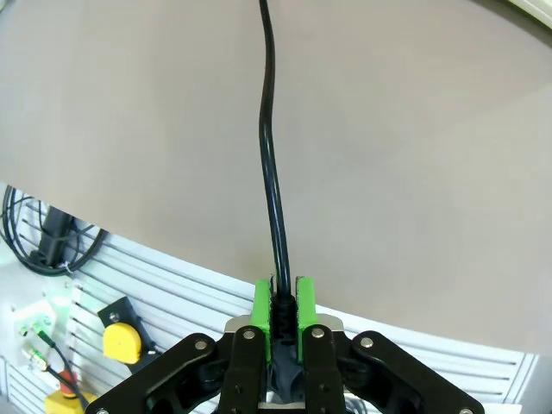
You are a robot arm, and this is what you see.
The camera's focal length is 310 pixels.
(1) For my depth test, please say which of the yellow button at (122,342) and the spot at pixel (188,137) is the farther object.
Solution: the yellow button at (122,342)
